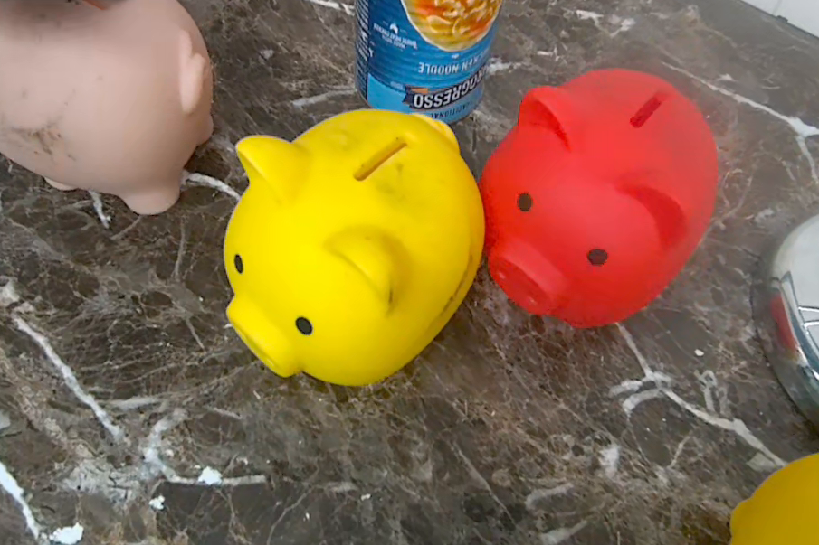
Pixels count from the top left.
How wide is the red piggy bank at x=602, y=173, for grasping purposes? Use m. Roughly 0.089 m.
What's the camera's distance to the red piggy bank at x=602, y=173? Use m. Roughly 0.243 m.
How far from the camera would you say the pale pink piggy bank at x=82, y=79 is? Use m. Roughly 0.265 m.
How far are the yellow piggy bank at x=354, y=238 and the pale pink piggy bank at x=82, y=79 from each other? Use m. Roughly 0.147 m.
